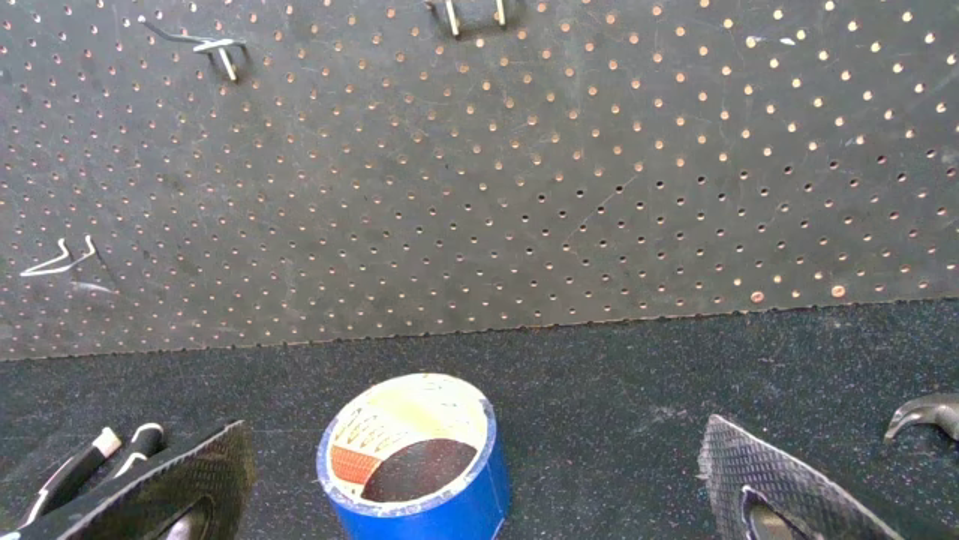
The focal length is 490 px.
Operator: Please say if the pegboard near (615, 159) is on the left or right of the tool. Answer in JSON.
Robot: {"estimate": "right"}
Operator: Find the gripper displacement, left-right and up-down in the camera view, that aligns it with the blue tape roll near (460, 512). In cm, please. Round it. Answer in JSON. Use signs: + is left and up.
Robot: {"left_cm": 1, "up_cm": -12}
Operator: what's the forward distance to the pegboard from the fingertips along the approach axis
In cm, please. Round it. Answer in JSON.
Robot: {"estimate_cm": 24}
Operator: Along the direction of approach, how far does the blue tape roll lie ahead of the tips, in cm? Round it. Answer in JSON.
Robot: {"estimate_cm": 7}
